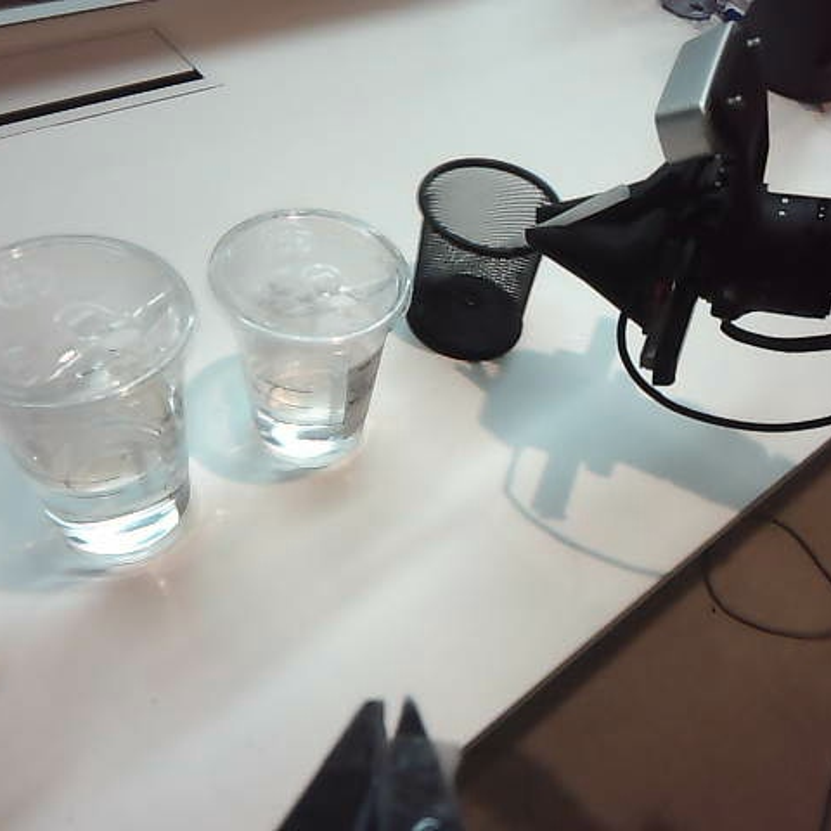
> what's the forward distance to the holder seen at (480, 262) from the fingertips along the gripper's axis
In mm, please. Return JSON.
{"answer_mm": 390}
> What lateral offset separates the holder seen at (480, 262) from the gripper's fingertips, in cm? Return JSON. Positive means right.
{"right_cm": 1.4}
